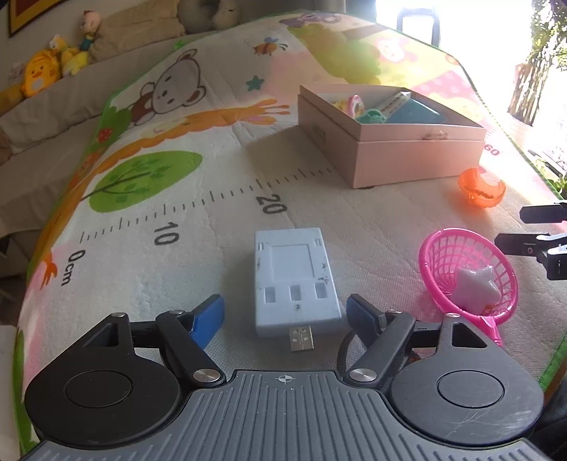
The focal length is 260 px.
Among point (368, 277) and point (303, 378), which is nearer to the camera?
point (303, 378)

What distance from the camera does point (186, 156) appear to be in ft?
1.100

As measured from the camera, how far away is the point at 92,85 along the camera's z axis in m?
0.866

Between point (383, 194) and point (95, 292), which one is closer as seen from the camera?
point (95, 292)

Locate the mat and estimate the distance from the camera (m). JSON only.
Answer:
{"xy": [177, 199], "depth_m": 0.261}

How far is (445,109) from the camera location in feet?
1.001

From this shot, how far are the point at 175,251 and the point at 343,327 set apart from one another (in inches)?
5.65

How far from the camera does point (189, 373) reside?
0.061 metres

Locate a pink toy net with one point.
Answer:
(425, 264)

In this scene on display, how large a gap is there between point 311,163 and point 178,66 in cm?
60.7

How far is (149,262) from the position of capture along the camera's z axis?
19.6 centimetres

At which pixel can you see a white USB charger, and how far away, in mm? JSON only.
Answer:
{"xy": [294, 280], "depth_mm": 149}

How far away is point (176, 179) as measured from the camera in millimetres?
294

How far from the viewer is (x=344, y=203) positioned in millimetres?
247

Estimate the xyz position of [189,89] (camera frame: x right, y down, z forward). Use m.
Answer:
(-0.250, -0.384, 0.600)

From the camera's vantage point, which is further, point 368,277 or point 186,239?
point 186,239

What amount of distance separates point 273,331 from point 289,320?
1.1 centimetres

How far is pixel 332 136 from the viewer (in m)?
0.277

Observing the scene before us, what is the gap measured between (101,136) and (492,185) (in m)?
0.896

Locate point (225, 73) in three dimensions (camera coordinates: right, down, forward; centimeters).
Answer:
(-14.6, -40.5, 57.0)
